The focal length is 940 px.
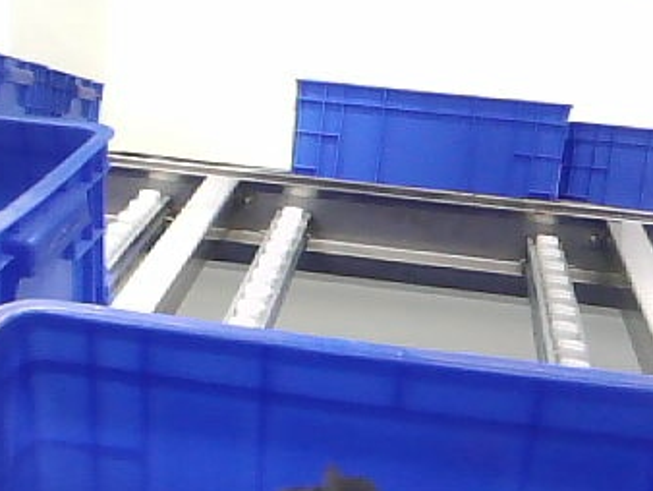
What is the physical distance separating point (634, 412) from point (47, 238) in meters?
0.395

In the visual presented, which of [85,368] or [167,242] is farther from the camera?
[167,242]

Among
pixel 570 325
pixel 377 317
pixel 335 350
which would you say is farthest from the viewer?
pixel 377 317

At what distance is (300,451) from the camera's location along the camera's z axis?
49.0cm

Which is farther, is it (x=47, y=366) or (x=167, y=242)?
(x=167, y=242)

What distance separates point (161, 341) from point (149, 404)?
0.039m

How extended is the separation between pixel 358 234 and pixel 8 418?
685 mm

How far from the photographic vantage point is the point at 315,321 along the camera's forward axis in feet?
3.191

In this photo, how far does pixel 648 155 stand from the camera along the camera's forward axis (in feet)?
5.545

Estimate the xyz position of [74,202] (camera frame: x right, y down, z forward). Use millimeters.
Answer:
(-185, -32, 696)

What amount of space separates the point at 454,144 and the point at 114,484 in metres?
0.997

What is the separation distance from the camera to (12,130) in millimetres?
788

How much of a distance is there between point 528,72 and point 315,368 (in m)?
1.573

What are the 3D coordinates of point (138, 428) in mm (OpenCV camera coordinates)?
(-100, 97, 499)

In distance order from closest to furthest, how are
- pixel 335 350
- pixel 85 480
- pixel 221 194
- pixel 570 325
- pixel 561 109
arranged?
pixel 335 350
pixel 85 480
pixel 570 325
pixel 221 194
pixel 561 109

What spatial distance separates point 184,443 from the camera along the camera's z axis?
1.637 feet

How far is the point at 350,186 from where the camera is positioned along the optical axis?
1.122 meters

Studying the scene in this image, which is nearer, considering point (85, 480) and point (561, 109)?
point (85, 480)

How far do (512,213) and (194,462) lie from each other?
2.228 ft

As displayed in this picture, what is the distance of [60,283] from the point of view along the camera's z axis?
2.299 ft

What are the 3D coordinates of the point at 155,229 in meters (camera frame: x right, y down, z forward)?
(-0.196, -0.019, 1.088)

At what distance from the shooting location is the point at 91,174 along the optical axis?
28.64 inches

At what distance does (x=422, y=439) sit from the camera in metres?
0.478
